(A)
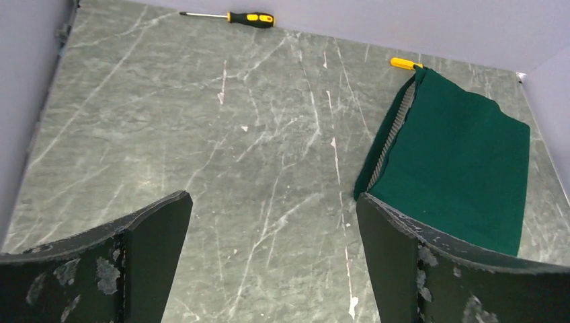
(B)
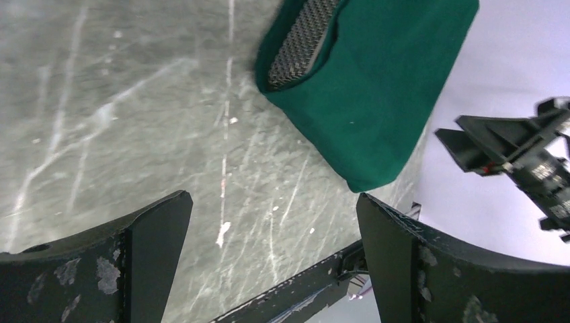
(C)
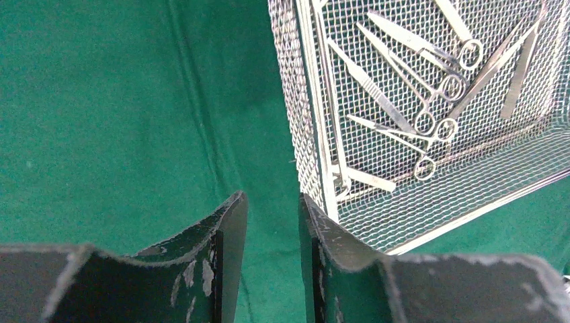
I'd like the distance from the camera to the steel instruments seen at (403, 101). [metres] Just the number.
0.256
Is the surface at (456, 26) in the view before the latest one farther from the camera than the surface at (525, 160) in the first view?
no
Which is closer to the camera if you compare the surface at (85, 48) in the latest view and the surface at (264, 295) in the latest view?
surface at (85, 48) in the latest view
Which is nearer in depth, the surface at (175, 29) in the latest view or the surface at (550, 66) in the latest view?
surface at (175, 29) in the latest view
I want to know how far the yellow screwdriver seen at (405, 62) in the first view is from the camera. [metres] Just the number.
0.712
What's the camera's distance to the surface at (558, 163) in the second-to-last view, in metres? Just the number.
0.383
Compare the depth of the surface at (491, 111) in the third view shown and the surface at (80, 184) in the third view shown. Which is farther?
surface at (491, 111) in the third view shown
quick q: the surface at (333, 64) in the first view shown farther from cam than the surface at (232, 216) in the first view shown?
yes
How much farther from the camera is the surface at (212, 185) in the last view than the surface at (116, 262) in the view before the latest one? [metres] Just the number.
0.134
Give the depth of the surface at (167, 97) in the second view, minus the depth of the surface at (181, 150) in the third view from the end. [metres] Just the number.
-0.244
